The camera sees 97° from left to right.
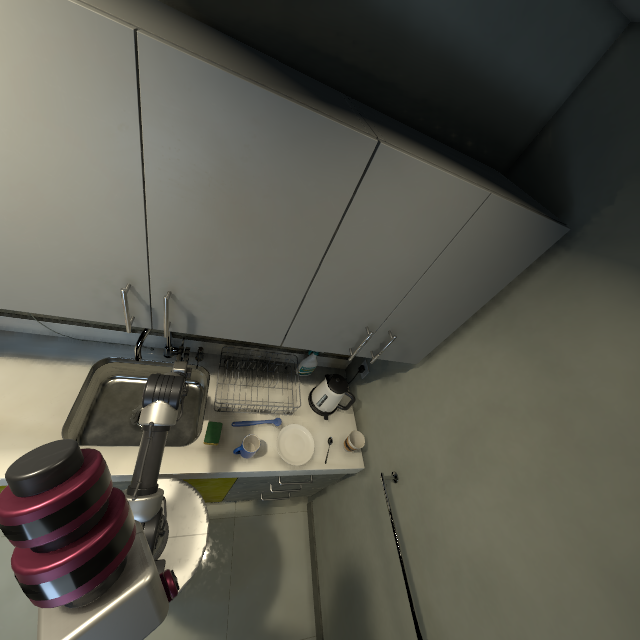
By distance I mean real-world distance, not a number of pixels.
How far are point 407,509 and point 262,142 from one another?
1.368m

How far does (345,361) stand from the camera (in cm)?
178.3

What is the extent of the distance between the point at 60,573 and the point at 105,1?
0.749 metres

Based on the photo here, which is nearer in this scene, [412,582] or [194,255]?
[194,255]

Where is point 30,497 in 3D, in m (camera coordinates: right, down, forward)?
(-0.285, 0.175, 0.276)

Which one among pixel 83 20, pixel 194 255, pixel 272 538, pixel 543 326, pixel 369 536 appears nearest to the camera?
pixel 83 20

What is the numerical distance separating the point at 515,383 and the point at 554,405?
112 mm

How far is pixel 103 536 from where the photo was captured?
304 mm

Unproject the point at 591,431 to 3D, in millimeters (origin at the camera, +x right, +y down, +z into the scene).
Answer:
(644, 265, 664)

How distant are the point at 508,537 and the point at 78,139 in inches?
53.40

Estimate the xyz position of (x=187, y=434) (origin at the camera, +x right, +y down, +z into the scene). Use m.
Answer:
(-0.665, 0.575, 1.405)

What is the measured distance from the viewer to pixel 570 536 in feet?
2.193

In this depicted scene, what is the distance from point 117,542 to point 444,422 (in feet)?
3.379

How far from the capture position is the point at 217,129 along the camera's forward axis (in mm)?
486

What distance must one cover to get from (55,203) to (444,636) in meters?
1.615

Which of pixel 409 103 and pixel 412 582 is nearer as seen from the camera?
pixel 409 103

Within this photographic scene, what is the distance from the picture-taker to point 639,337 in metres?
0.616

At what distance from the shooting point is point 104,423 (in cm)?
130.6

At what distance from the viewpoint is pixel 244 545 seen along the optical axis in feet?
5.851

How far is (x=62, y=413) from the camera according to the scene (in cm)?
113.8

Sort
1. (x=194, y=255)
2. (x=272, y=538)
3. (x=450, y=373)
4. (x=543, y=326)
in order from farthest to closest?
1. (x=272, y=538)
2. (x=450, y=373)
3. (x=543, y=326)
4. (x=194, y=255)

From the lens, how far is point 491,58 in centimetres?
74.8

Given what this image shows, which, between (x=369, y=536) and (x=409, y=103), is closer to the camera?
(x=409, y=103)
